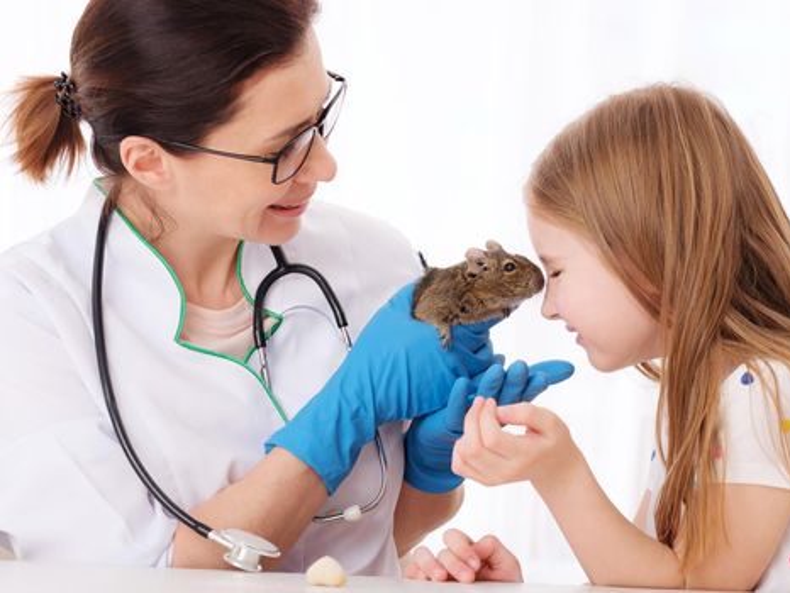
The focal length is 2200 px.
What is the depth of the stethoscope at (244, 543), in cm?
154.1
